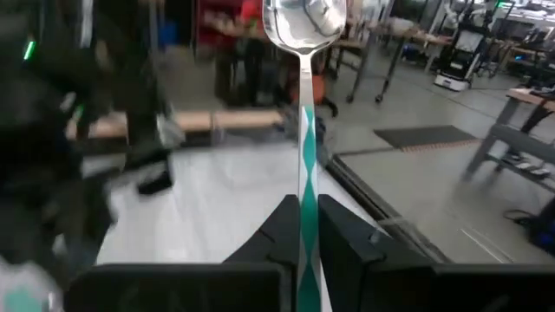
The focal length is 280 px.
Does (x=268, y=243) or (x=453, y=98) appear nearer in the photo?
(x=268, y=243)

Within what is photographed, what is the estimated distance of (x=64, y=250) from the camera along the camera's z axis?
17.4 cm

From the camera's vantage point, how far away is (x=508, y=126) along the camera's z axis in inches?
90.73

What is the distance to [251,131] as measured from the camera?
2.255 feet

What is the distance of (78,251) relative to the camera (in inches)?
7.20

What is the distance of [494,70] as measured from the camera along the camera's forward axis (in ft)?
16.096

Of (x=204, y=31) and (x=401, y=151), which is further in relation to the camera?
(x=204, y=31)

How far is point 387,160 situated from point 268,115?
2.090 metres

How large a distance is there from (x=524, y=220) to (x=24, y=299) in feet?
9.336

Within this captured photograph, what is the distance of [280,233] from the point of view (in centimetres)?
7.2

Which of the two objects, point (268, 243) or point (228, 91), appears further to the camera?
point (228, 91)

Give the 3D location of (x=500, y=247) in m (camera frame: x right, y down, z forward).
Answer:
(1.486, 0.605, 1.854)

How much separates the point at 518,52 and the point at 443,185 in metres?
4.057

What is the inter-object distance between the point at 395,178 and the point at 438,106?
8.619ft

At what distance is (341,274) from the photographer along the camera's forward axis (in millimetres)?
74

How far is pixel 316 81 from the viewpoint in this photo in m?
3.162

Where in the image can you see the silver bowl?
(303,21)

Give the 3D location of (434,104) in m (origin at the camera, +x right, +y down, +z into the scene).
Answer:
(2.437, -0.821, 4.345)
